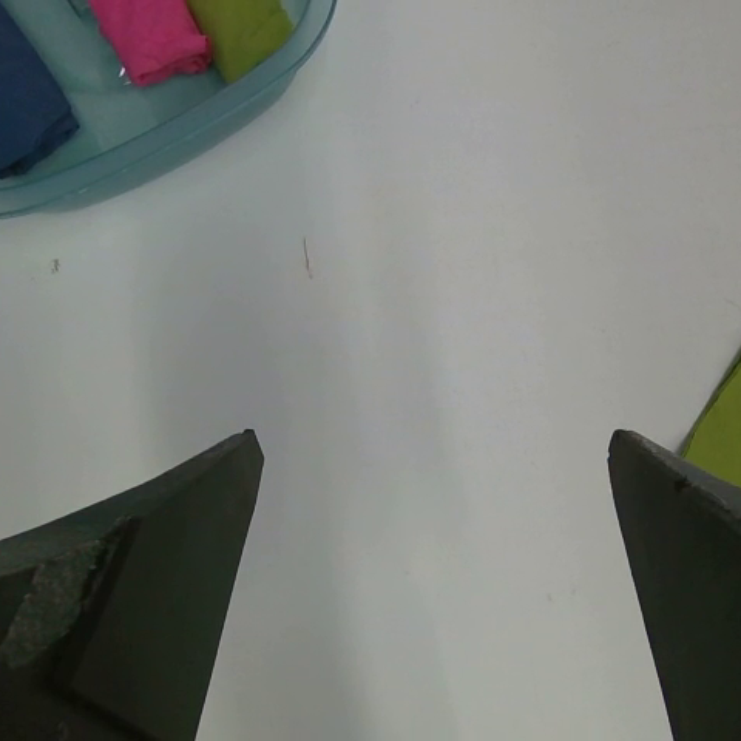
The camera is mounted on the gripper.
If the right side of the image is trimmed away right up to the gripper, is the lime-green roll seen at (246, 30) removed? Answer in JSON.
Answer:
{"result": "no"}
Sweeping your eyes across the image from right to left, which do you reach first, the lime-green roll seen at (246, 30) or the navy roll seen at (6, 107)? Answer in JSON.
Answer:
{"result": "the lime-green roll"}
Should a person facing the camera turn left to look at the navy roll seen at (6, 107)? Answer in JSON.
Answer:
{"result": "no"}
